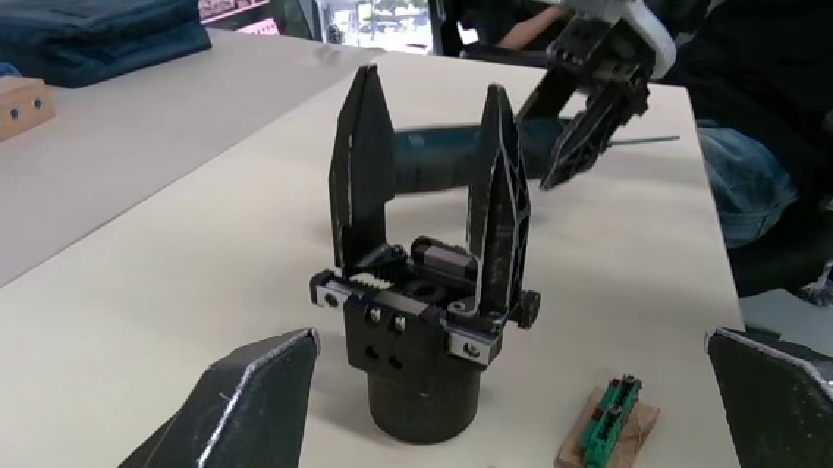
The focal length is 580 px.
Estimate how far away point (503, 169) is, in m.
0.183
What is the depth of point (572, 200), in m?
0.422
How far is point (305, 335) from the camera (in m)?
0.095
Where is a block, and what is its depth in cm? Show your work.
Pixel: (24, 96)
Opposite edges: (27, 78), (27, 129)
Size in the image = 129 - 78 = 51 px
Real size ≈ 4.1 cm
Distance = focal length · real size / size in the image = 580 · 4.1 / 51 = 46.6 cm
